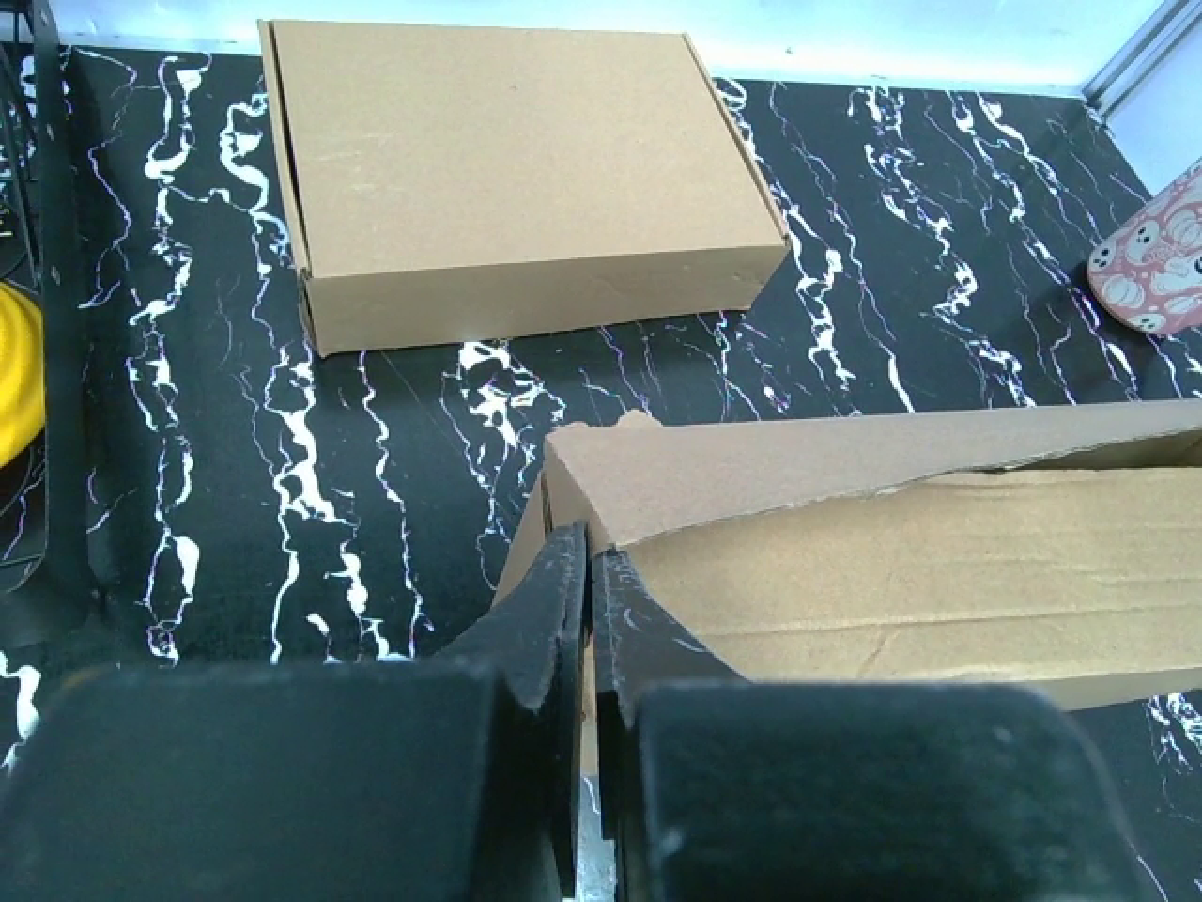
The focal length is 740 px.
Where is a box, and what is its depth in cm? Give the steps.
Pixel: (491, 183)
Edge pixels: (283, 189), (743, 145)
Size in the image = sqrt((743 - 283)^2 + (189 - 145)^2) = 462 px
True size ≈ 26.0 cm
Distance = focal length * true size / size in the image = 740 * 26.0 / 462 = 41.6 cm
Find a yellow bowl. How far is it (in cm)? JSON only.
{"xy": [23, 393], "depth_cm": 29.8}
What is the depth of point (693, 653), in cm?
8.6
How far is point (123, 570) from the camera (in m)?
0.312
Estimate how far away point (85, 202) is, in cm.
39.0
